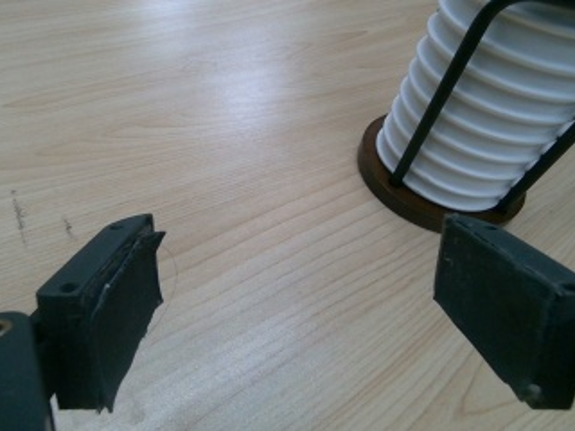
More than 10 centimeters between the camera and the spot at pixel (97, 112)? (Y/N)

Y

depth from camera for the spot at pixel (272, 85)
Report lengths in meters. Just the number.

0.305

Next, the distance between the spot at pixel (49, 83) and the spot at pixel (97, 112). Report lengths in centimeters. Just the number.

4.9

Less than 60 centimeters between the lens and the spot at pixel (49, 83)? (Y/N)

Y

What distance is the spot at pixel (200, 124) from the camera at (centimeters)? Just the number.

26.1

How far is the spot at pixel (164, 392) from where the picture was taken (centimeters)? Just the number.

15.3

